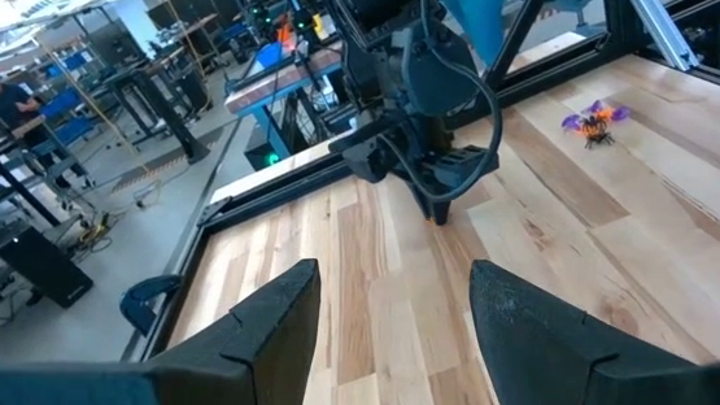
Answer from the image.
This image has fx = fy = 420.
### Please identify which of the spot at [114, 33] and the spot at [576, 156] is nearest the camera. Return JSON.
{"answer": "spot at [576, 156]"}

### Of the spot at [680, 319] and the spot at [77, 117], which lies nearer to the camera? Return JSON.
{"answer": "spot at [680, 319]"}

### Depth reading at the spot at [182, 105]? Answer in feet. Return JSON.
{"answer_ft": 18.3}

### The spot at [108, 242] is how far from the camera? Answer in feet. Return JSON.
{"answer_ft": 11.7}

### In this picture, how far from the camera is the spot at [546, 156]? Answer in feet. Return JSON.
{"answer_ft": 1.7}

